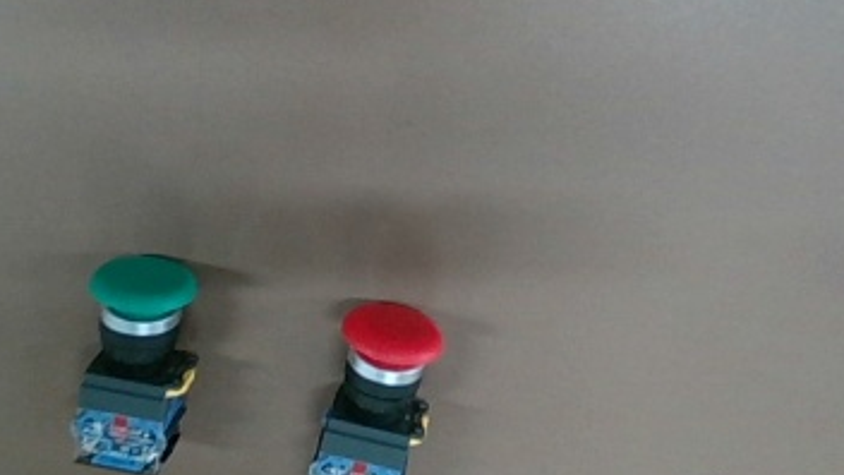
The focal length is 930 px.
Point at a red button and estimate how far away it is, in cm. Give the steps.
Location: (394, 337)
Edge pixels: (344, 337), (442, 337)
Size in pixels = 442 - 344 = 98 px
Real size ≈ 3.8 cm
Distance = focal length × real size / size in pixels = 930 × 3.8 / 98 = 36.1 cm
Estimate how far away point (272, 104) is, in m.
0.349
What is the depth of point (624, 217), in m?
0.356
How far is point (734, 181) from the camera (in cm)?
35.2
